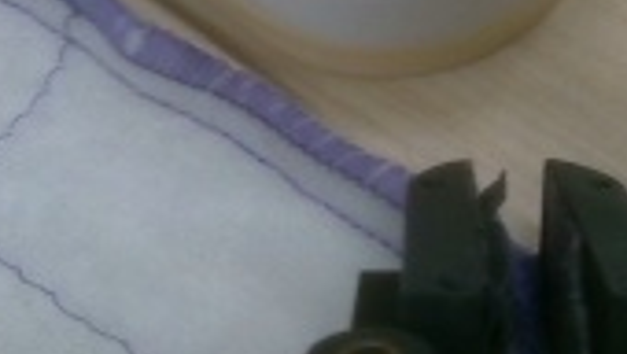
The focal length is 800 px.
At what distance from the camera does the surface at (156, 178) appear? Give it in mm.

128 mm.

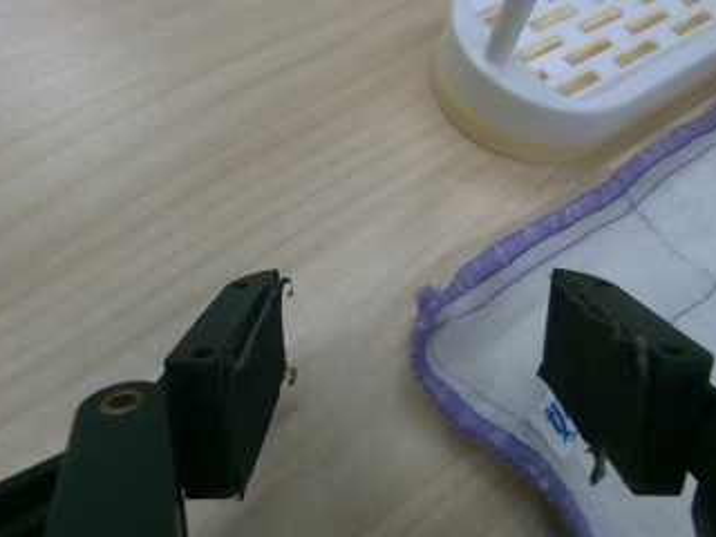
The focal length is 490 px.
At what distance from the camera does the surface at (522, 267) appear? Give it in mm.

139 mm.

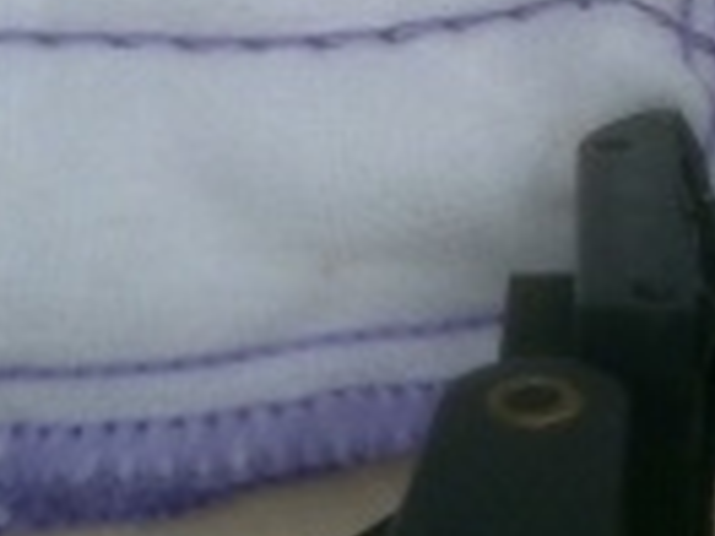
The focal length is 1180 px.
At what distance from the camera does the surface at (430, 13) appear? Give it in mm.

112 mm.

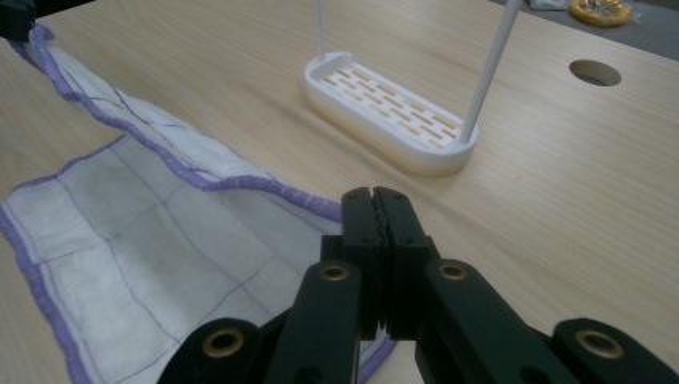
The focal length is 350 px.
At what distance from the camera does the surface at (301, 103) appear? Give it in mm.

324 mm.

